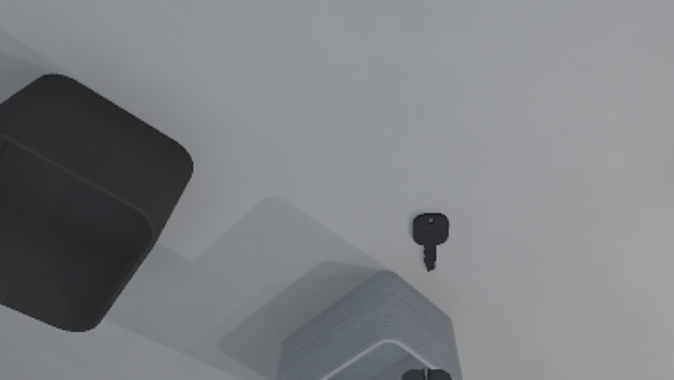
### Range to the key located at x=430, y=235?
A: 87.6 centimetres B: 34.4 centimetres C: 54.9 centimetres
B: 34.4 centimetres

### Can you estimate how far the key located at x=430, y=235 is from the bin located at x=45, y=213?
A: 24.8 centimetres B: 68.2 centimetres C: 41.1 centimetres
A: 24.8 centimetres

### How far back from the lens is the bin located at x=45, y=213?
A: 35.0 centimetres B: 19.4 centimetres C: 63.3 centimetres D: 10.7 centimetres
A: 35.0 centimetres

### Estimate the distance that separates the spot at x=586, y=89 and the spot at x=7, y=292.
A: 34.6 centimetres B: 5.9 centimetres C: 10.7 centimetres D: 19.2 centimetres
A: 34.6 centimetres

### From the camera, how far is the spot at x=502, y=11?
A: 38.7 centimetres B: 27.0 centimetres
B: 27.0 centimetres

### Tell me which of the spot at x=586, y=89 and the spot at x=479, y=269 is more distant from the lens.
A: the spot at x=479, y=269 B: the spot at x=586, y=89
A: the spot at x=479, y=269

